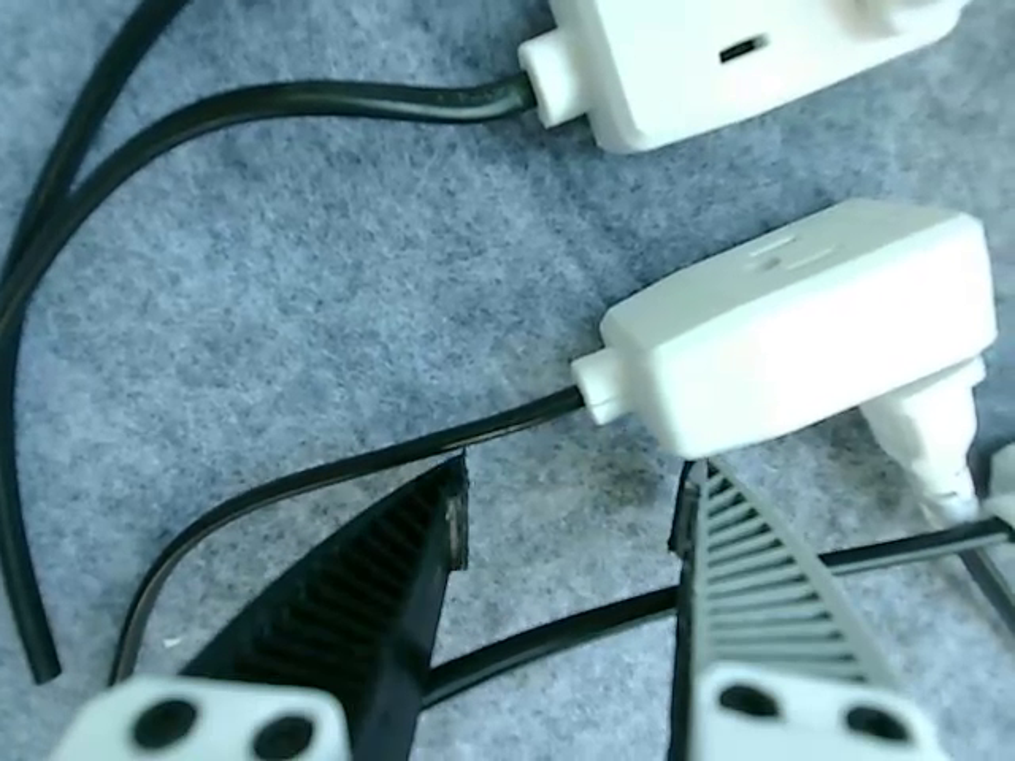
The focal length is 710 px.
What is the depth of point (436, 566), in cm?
11.1
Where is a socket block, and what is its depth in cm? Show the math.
Pixel: (809, 325)
Opposite edges: (591, 412), (985, 246)
Span in pixels = √((985 - 591)² + (412 - 246)²) = 428 px
Actual span ≈ 5.6 cm
Depth = focal length · actual span / span in pixels = 710 · 5.6 / 428 = 9.3 cm
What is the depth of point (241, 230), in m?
0.113
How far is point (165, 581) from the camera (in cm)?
12.7
